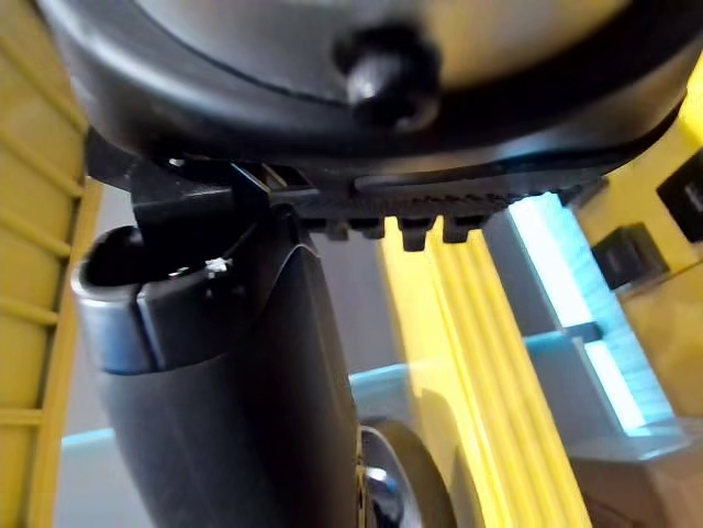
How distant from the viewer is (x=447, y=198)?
76 millimetres

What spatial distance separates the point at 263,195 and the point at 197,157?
0.01m

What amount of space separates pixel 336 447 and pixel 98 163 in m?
0.08

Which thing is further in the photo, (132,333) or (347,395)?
(347,395)

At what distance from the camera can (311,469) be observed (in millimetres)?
66

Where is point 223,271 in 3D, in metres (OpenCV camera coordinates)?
(-0.020, 0.000, 0.050)

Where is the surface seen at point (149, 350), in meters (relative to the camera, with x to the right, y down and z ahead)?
(-0.030, 0.012, 0.048)

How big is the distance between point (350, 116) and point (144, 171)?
0.139 feet

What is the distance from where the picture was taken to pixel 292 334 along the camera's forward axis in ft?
0.20

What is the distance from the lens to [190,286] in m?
0.05

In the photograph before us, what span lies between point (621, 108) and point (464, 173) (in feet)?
0.09

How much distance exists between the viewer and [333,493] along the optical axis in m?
0.07

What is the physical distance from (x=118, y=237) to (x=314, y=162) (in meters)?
0.04

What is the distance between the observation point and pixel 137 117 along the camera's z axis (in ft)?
0.18

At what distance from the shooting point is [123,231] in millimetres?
67

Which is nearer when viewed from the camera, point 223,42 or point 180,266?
point 223,42

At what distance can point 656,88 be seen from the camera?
53 mm

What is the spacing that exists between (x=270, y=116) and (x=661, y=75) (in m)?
0.06

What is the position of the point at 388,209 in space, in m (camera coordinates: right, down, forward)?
(0.007, -0.015, 0.081)

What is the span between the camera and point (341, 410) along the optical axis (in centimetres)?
7.7

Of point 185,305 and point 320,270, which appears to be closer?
point 185,305
